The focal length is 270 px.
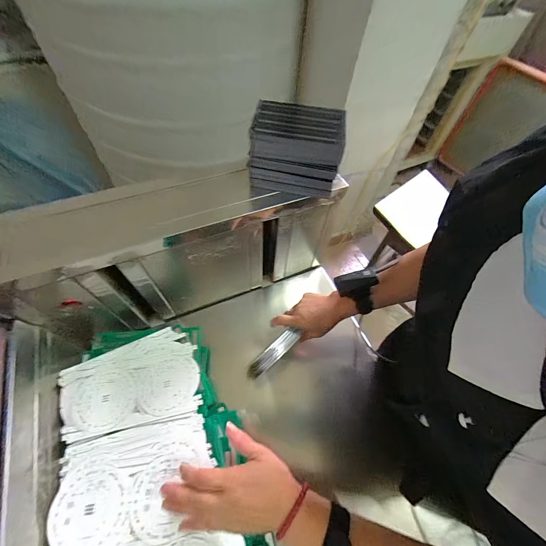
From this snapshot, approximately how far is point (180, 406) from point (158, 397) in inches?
1.61

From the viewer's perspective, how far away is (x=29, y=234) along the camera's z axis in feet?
1.379

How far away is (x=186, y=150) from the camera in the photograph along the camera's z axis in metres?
1.023

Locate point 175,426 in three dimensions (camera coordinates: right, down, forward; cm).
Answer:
(-15.8, 24.7, 42.8)

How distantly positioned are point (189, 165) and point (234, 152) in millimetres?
188

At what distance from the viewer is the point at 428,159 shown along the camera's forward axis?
5.935 ft

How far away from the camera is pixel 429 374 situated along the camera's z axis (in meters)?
0.493

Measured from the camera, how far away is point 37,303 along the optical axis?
42.7cm

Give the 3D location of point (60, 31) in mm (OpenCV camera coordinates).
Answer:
(-660, -752, 827)

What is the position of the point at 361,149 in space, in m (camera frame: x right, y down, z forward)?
(0.345, -0.482, 1.040)

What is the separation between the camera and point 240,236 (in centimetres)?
48.9

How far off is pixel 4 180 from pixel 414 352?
1790 mm

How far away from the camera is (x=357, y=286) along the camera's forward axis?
449 millimetres

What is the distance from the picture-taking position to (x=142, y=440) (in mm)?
411

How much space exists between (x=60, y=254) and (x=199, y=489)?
0.410 meters

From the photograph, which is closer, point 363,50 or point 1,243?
point 1,243

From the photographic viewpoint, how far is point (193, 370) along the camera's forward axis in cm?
47.8

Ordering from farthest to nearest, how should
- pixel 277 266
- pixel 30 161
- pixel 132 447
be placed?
pixel 30 161 → pixel 277 266 → pixel 132 447

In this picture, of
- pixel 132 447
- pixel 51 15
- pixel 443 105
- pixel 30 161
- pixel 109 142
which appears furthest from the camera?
pixel 443 105

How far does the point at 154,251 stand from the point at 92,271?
0.097m

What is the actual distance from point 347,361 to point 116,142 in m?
1.118

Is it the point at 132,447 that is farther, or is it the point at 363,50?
the point at 363,50

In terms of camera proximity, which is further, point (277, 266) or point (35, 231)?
point (277, 266)
